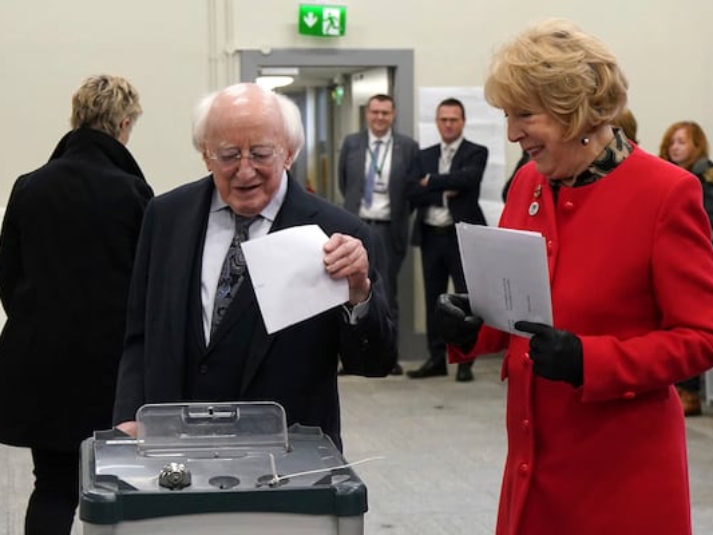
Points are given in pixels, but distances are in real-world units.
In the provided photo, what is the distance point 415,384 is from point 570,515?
19.5 ft

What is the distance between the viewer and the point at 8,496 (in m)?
5.36

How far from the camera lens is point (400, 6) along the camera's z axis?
8907mm

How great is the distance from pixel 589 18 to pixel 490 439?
3856 millimetres

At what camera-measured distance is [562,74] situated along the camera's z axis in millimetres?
2136

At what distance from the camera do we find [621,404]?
7.24 ft

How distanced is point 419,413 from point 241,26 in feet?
9.96

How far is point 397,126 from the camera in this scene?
29.4 feet

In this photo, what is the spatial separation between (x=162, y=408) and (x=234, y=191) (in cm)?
53

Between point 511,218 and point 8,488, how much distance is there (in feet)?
11.9

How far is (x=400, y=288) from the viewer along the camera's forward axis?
29.8 ft

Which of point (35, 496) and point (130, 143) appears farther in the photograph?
point (130, 143)

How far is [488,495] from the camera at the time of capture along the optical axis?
5.36 m

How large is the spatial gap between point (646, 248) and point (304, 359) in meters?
0.70

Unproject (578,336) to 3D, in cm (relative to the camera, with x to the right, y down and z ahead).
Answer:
(36, 11, 215)

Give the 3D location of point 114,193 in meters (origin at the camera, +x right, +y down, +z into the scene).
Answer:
(-0.67, -0.21, 3.65)

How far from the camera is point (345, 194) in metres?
8.53

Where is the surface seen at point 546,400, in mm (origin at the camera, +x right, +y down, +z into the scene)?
(330, 231, 2284)

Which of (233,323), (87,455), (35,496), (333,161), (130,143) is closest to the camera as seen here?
(87,455)

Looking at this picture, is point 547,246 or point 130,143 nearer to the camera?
point 547,246

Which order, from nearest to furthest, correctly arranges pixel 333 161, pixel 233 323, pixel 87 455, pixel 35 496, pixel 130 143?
pixel 87 455 < pixel 233 323 < pixel 35 496 < pixel 130 143 < pixel 333 161

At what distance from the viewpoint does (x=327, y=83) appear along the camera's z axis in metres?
11.4

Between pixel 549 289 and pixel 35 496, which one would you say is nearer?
pixel 549 289
